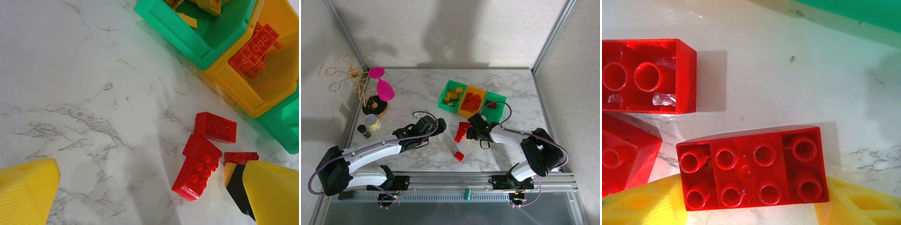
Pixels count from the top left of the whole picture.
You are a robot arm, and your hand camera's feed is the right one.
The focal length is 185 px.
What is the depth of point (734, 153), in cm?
7.2
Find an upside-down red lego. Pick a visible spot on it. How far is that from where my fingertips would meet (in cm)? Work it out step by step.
Where the fingertips would meet: pixel (752, 185), depth ≈ 9.3 cm
Upside-down red lego: pixel (754, 169), depth ≈ 7.3 cm
Forward = object depth − fingertip depth = 7.3 − 9.3 = -2.0 cm
Right of the fingertips ≈ 0.0 cm
Down from the fingertips ≈ -1.4 cm
Straight-line distance = √(forward² + right² + down²) = √((-2.0)² + 0.0² + (-1.4)²) = 2.4 cm
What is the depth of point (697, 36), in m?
0.098
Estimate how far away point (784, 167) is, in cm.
7.2
